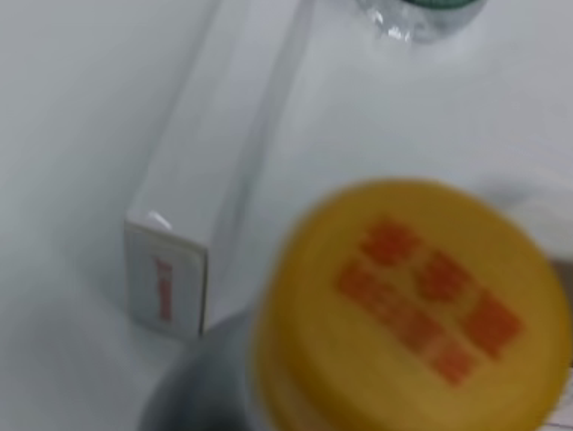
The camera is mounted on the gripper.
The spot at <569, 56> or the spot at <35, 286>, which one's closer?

The spot at <35, 286>

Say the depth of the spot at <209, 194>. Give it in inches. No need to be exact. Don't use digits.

Ten inches

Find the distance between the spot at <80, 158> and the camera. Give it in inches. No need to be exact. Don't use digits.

Fourteen inches

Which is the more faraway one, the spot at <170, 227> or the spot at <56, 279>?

The spot at <56, 279>

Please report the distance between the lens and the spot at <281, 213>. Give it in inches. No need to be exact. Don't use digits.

Fourteen inches

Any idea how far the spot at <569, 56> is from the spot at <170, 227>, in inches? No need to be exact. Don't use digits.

Nine inches

